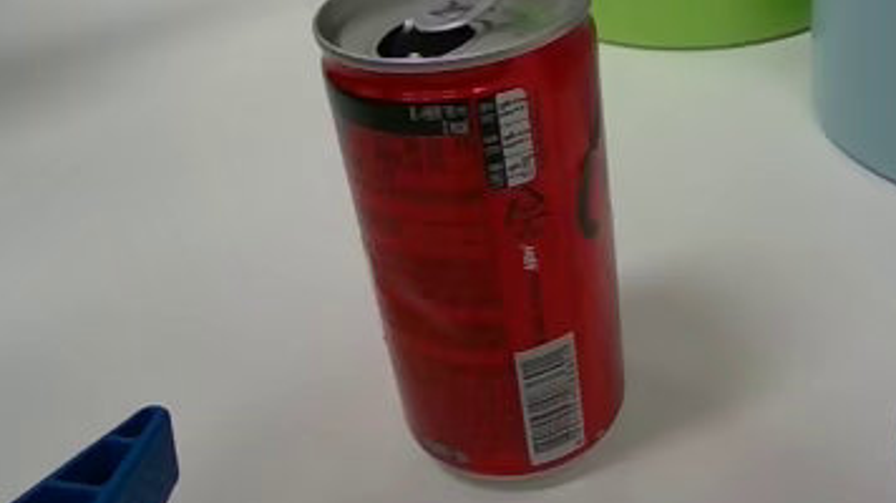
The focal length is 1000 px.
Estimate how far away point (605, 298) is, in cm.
20.5
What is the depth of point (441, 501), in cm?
21.3
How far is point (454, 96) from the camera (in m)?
0.166
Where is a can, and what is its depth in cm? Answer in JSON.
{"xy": [476, 217], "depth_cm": 17.7}
